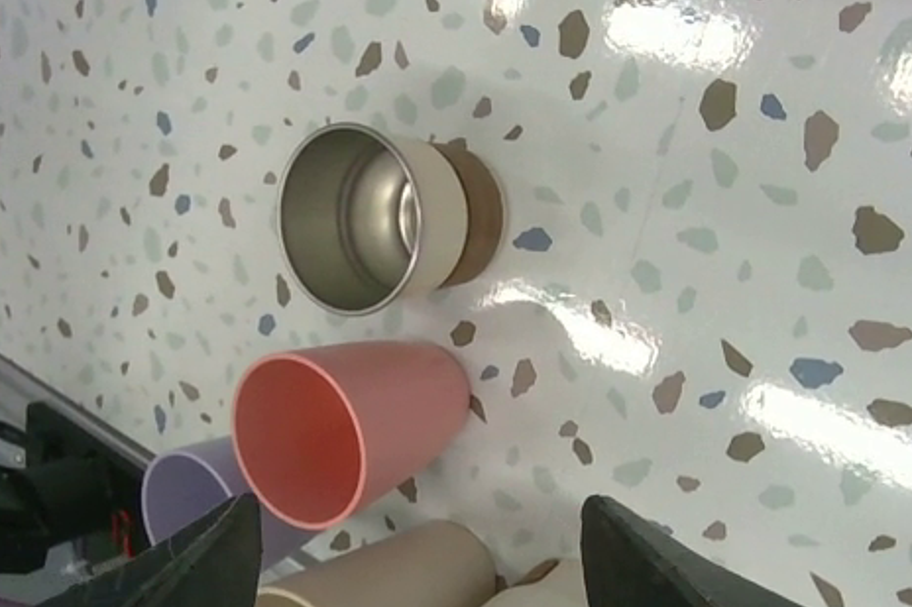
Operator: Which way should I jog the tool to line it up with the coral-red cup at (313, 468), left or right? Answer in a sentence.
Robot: Compared with the jaws, the coral-red cup at (313, 468) is off to the left.
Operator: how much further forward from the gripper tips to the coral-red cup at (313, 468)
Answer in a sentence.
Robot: Along the tool axis, the coral-red cup at (313, 468) sits beyond the tool tip by 5.4 in.
